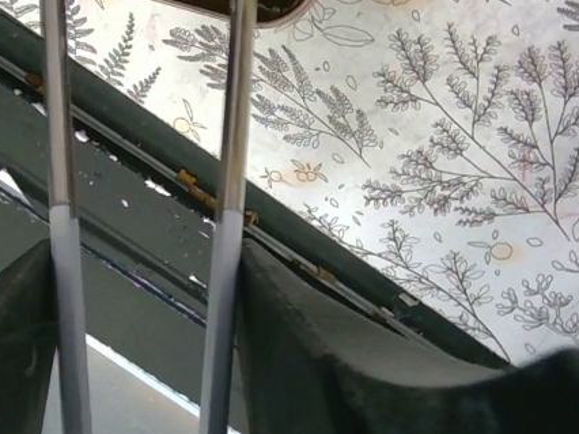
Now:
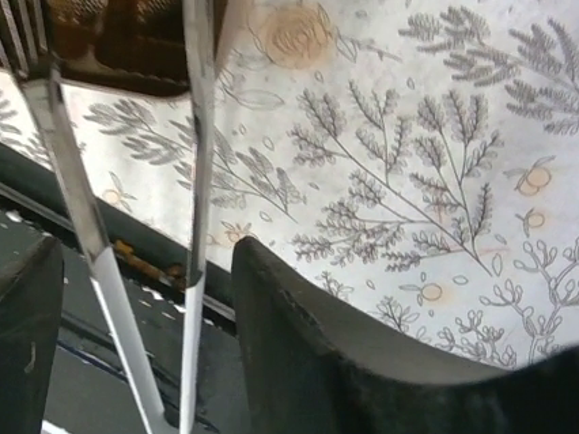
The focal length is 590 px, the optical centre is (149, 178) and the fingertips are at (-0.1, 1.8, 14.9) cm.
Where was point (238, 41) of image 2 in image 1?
out of view
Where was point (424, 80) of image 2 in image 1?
[532, 28]
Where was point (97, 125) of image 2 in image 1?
[175, 50]
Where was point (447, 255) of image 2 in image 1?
[525, 214]
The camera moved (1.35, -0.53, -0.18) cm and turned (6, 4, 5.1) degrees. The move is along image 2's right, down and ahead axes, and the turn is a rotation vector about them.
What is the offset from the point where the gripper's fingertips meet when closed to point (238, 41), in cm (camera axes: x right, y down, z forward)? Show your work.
Same point in image 1: out of view, so can't triangulate
Depth by eye ≈ 25.4 cm
Right of the camera = (x - centre x) × depth / focal length = (238 - 149) × 25.4 / 590 = 3.8 cm
Down from the camera = (y - centre y) × depth / focal length = (41 - 178) × 25.4 / 590 = -5.9 cm
Offset = (right, down, depth) - fingertips = (3.8, -5.9, 25.4) - (-0.1, 1.8, 14.9) = (3.9, -7.7, 10.5) cm
Would the fingertips close on that exact spot? no
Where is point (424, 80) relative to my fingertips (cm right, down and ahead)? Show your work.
Same point in image 1: (532, 28)
Lens distortion: small, but there's too little parallax to triangulate reliably
Depth by eye ≈ 24.4 cm
Right of the camera = (x - centre x) × depth / focal length = (424 - 149) × 24.4 / 590 = 11.4 cm
Down from the camera = (y - centre y) × depth / focal length = (80 - 178) × 24.4 / 590 = -4.1 cm
Offset = (right, down, depth) - fingertips = (11.4, -4.1, 24.4) - (-0.1, 1.8, 14.9) = (11.5, -5.9, 9.5) cm
Would the fingertips close on that exact spot? no
